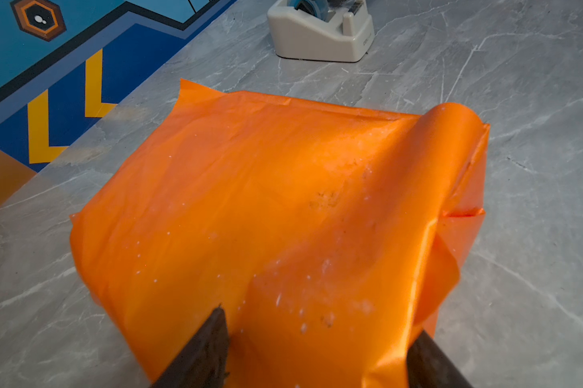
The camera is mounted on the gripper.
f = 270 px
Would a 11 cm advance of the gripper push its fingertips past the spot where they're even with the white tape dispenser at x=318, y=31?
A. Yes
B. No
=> B
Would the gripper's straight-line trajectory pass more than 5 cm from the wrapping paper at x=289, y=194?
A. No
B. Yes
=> A
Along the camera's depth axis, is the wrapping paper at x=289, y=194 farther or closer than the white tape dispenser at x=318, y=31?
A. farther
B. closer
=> B
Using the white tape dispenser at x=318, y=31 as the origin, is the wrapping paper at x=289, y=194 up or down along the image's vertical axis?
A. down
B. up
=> A
